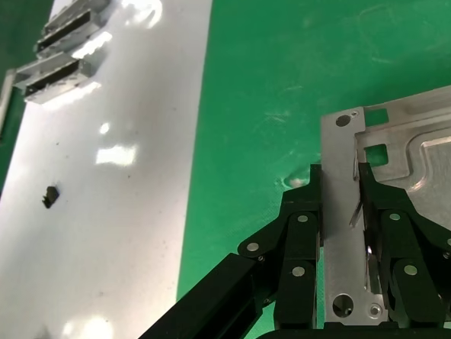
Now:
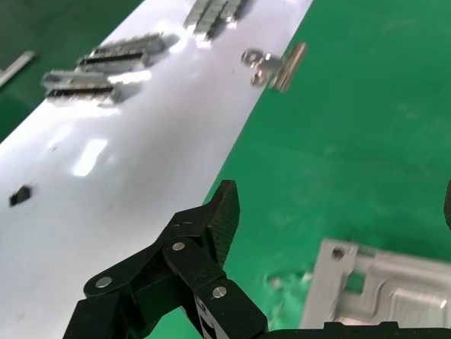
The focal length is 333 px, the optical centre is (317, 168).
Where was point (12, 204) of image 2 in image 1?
[47, 205]
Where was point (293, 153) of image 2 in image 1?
[270, 40]
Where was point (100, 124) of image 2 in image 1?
[87, 103]
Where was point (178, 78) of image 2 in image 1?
[137, 24]
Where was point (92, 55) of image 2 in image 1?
[45, 37]
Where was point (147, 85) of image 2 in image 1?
[111, 46]
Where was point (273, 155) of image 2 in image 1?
[250, 51]
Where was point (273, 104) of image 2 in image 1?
out of view
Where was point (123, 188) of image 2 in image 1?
[133, 155]
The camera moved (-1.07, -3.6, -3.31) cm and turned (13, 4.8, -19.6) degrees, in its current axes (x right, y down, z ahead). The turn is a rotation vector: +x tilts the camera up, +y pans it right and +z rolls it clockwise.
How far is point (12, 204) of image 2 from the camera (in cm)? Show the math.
Same point in image 1: (47, 205)
Lens distortion: small
Without the rotation = (47, 205) rotated by (-13, -4.8, 19.6) degrees = (-18, 179)
Parallax in x = -18 − 12 = -30 px
Pixels from centre = -18 − 317 = -335 px
Depth = (focal length × move right − pixels from centre × move ahead) ÷ parallax = (333 × (-1.07) − (-335) × (-3.31)) ÷ (-30) = (-356.31 − 1108.85) ÷ (-30) = -1465.16 ÷ (-30) = 48.8 cm
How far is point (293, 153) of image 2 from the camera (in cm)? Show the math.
Same point in image 1: (270, 40)
Lens distortion: small
Without the rotation = (270, 40) rotated by (-13, -4.8, 19.6) degrees = (277, 107)
Parallax in y = 107 − 153 = -46 px
Pixels from centre = 107 − 168 = -61 px
Depth = (focal length × move down − pixels from centre × move ahead) ÷ parallax = (333 × (-3.6) − (-61) × (-3.31)) ÷ (-46) = (-1198.8 − 201.91) ÷ (-46) = -1400.71 ÷ (-46) = 30.5 cm
